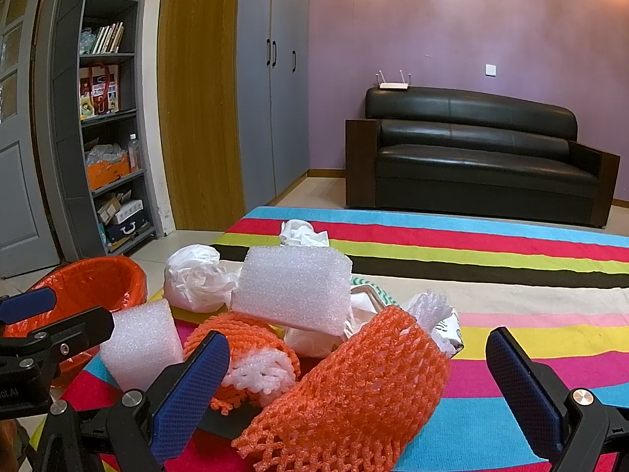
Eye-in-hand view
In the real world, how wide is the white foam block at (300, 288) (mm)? About 54 mm.
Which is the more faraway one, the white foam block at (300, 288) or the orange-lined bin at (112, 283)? The orange-lined bin.
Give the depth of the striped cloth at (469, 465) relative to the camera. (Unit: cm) About 15.5 cm.
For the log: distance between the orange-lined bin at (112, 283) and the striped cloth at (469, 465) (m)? About 0.537 m.
